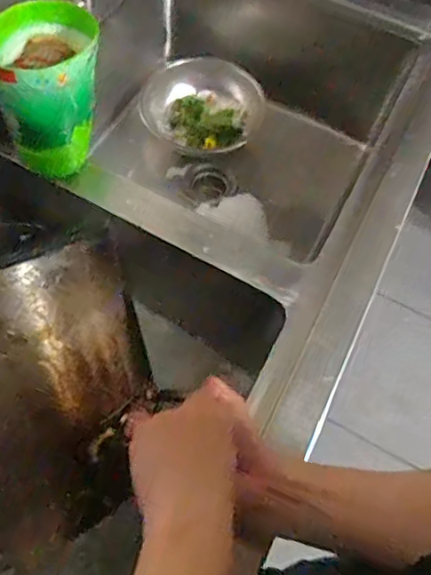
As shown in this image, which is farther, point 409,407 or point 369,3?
point 409,407

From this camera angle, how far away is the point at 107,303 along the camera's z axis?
475mm

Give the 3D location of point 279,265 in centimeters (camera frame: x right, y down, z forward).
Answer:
(7.8, -3.2, 70.3)

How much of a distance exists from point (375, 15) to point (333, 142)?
258 mm

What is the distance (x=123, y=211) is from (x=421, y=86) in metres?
0.664

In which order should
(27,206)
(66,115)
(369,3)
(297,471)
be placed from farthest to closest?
(369,3) → (27,206) → (66,115) → (297,471)

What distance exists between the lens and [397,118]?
3.598ft

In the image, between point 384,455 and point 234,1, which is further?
point 384,455

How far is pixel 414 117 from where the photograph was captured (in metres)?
1.094

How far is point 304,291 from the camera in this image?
68.5 centimetres

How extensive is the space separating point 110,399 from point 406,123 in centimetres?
90.4

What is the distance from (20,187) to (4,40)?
21.5cm

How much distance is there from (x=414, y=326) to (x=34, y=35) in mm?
1211

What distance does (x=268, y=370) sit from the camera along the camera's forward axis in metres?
0.644

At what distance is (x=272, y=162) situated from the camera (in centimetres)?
108.2

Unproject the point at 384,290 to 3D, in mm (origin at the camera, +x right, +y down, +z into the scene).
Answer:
(449, -4, 1548)

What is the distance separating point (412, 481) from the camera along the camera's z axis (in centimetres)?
47.6

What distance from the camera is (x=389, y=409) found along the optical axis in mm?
1421

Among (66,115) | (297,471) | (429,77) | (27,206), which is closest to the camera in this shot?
(297,471)

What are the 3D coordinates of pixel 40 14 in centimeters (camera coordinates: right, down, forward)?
(-23.4, -36.4, 66.3)

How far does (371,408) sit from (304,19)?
91.7 centimetres

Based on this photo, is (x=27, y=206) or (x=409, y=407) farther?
(x=409, y=407)

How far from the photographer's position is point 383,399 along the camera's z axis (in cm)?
142.8
